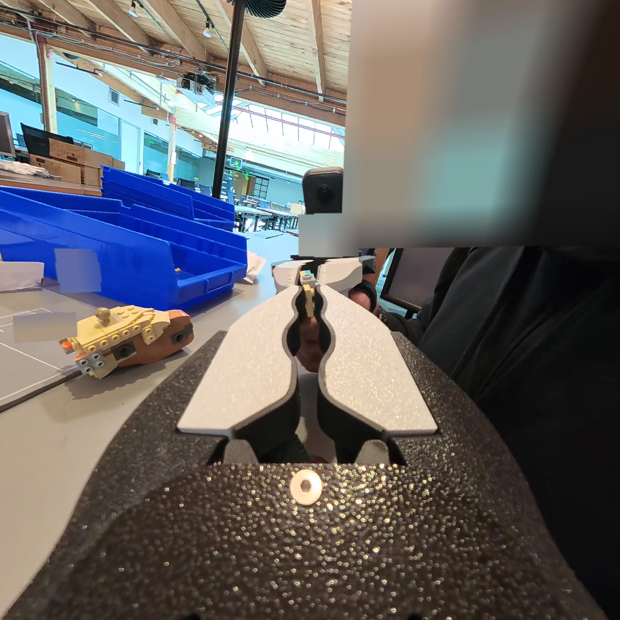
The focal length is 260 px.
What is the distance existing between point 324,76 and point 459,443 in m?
6.092

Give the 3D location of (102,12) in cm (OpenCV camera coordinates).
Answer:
(-316.5, -454.5, 396.8)

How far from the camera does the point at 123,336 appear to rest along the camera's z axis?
0.215 meters

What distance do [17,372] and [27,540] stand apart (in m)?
0.138

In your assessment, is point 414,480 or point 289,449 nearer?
point 414,480

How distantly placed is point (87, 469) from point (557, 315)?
1.021 feet

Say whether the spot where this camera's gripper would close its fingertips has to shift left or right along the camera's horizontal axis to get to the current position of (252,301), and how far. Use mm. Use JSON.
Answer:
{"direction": "left", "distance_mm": 105}

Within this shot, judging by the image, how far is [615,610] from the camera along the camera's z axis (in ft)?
0.372

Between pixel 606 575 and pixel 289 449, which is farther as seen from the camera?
pixel 289 449

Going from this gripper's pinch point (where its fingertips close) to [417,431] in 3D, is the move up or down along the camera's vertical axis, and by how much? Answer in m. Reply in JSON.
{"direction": "down", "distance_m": 0.040}

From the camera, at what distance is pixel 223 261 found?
1.658 feet

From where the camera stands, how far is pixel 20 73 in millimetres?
4686

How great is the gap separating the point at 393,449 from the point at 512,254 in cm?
23.6

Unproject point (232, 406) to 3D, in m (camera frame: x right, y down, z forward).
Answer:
(-0.020, 0.025, 0.068)

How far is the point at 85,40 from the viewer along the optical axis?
4676mm

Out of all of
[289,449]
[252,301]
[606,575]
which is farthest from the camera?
[252,301]

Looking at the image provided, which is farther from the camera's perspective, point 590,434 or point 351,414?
point 590,434

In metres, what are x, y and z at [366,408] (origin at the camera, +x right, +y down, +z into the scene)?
(0.015, 0.026, 0.068)

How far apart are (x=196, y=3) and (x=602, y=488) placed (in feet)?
20.210

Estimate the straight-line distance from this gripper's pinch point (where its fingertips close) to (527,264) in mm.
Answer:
176

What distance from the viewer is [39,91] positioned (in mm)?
4739

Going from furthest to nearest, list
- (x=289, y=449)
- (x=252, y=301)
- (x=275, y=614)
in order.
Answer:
(x=252, y=301)
(x=289, y=449)
(x=275, y=614)

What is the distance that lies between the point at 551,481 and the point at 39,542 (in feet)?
0.868

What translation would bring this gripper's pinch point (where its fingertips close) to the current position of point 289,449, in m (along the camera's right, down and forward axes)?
(-0.015, 0.114, 0.049)

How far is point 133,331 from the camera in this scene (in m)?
0.221

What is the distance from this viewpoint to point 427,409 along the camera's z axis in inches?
2.67

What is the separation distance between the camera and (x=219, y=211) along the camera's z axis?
2.803 ft
